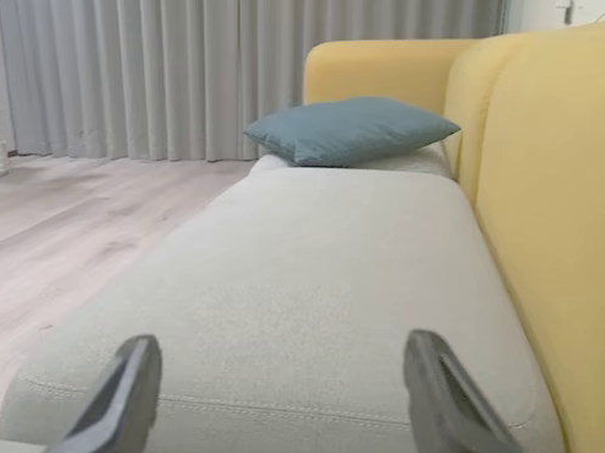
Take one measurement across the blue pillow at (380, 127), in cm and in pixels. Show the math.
True span: about 50.5 cm
Endpoints: (261, 144), (446, 119)
Apparent span = sqrt((446 - 261)^2 + (144 - 119)^2) = 187 px
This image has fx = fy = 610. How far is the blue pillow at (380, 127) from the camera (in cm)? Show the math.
Depth = focal length * true span / apparent span = 610 * 50.5 / 187 = 164.7 cm
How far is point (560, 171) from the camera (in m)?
0.709
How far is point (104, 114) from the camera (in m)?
3.749
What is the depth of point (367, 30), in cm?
330.9
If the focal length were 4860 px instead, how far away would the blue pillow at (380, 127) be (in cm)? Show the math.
Depth = focal length * true span / apparent span = 4860 * 50.5 / 187 = 1312.5 cm
